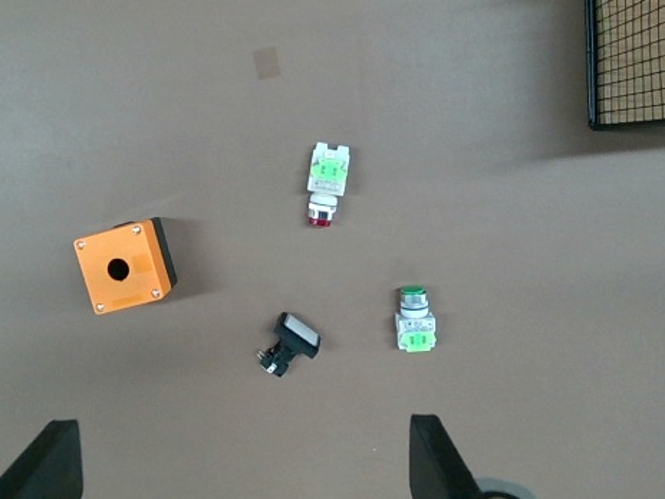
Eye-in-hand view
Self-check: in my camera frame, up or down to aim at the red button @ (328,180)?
up
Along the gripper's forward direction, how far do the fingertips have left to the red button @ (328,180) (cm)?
around 39.5 centimetres
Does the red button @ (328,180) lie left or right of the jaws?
right
